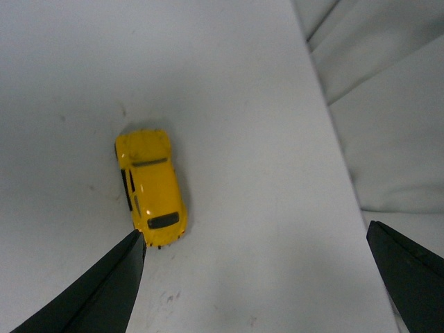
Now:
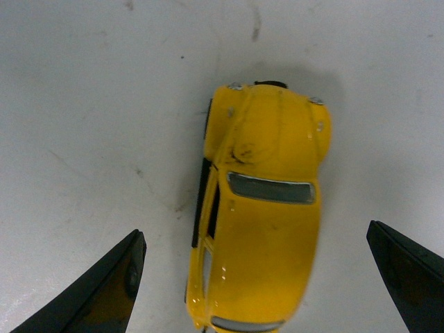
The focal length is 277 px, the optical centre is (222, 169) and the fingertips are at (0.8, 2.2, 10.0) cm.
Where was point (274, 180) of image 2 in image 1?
[151, 160]
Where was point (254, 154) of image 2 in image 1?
[139, 154]
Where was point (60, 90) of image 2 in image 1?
[39, 165]
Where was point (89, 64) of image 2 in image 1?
[50, 149]
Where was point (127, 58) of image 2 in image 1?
[69, 141]
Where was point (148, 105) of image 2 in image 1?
[85, 157]
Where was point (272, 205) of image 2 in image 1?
[151, 166]
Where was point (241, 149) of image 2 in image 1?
[133, 154]
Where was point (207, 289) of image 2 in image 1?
[141, 211]
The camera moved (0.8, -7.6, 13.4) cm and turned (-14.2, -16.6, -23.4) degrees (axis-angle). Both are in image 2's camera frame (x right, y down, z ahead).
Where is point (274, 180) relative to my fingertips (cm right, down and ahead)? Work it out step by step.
Same point in image 1: (151, 160)
Lens distortion: small
Without the rotation = (151, 160) rotated by (14.2, 16.6, 23.4) degrees = (253, 80)
Parallax in y = 80 − 180 = -100 px
Pixels from centre = 80 − 169 = -89 px
Depth = (focal length × move down − pixels from centre × move ahead) ÷ parallax = (277 × (-7.6) − (-89) × 13.4) ÷ (-100) = (-2105.2 − (-1192.6)) ÷ (-100) = -912.6 ÷ (-100) = 9.1 cm
Right of the camera = (x − centre x) × depth ÷ focal length = (274 − 222) × 9.1 ÷ 277 = 1.7 cm
Down from the camera = (y − centre y) × depth ÷ focal length = (180 − 169) × 9.1 ÷ 277 = 0.4 cm
Offset = (right, down, depth) − fingertips = (1.7, 0.4, 9.1) − (0.8, 2.2, 10.0) = (0.9, -1.8, -0.9) cm
Between the fingers? no
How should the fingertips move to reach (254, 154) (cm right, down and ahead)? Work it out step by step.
Same point in image 1: (139, 154)
Lens distortion: small
Without the rotation = (139, 154) rotated by (14.2, 16.6, 23.4) degrees = (245, 70)
Parallax in y = 70 − 154 = -84 px
Pixels from centre = 70 − 169 = -99 px
Depth = (focal length × move down − pixels from centre × move ahead) ÷ parallax = (277 × (-7.6) − (-99) × 13.4) ÷ (-84) = (-2105.2 − (-1326.6)) ÷ (-84) = -778.6 ÷ (-84) = 9.3 cm
Right of the camera = (x − centre x) × depth ÷ focal length = (254 − 222) × 9.3 ÷ 277 = 1.1 cm
Down from the camera = (y − centre y) × depth ÷ focal length = (154 − 169) × 9.3 ÷ 277 = -0.5 cm
Offset = (right, down, depth) − fingertips = (1.1, -0.5, 9.3) − (0.8, 2.2, 10.0) = (0.3, -2.7, -0.7) cm
Between the fingers? no
